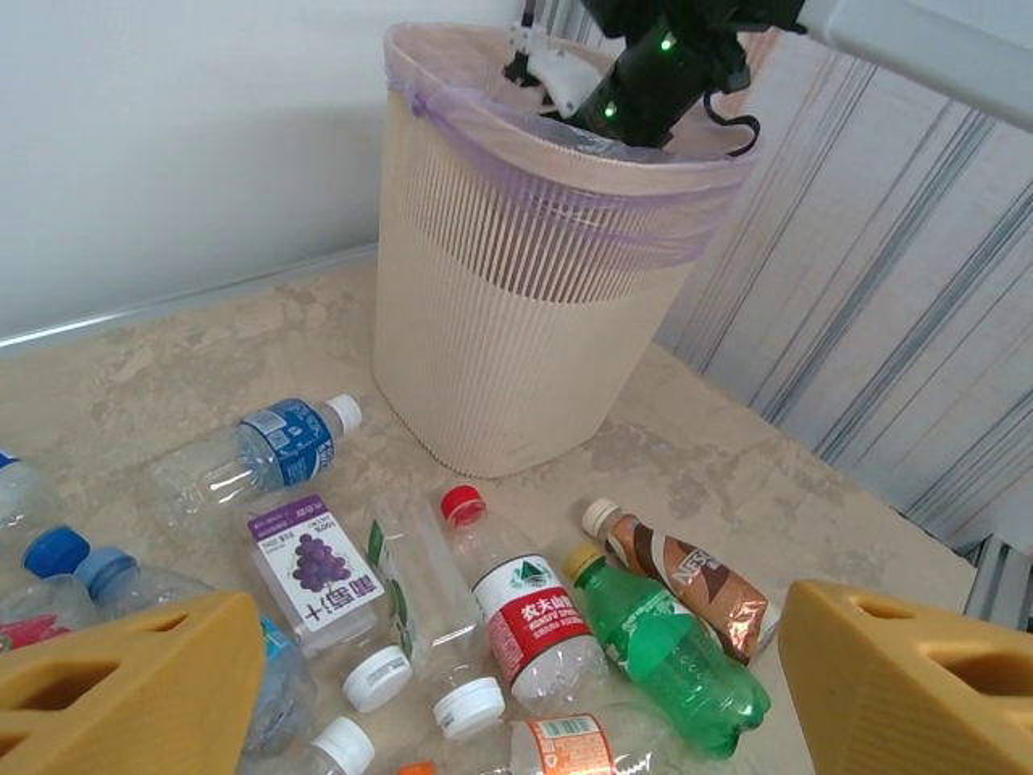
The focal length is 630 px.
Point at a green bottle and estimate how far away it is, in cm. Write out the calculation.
Location: (712, 698)
Edges: (628, 675), (691, 616)
Apparent span = √((691 - 628)² + (675 - 616)²) = 86 px
True span ≈ 5.8 cm
Distance = focal length · true span / apparent span = 630 · 5.8 / 86 = 42.5 cm
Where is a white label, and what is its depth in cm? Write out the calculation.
Location: (325, 577)
Edges: (278, 581), (348, 537)
Apparent span = √((348 - 278)² + (581 - 537)²) = 83 px
True span ≈ 5.1 cm
Distance = focal length · true span / apparent span = 630 · 5.1 / 83 = 38.7 cm
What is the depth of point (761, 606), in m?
0.439
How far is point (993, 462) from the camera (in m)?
0.641
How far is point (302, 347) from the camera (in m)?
0.621
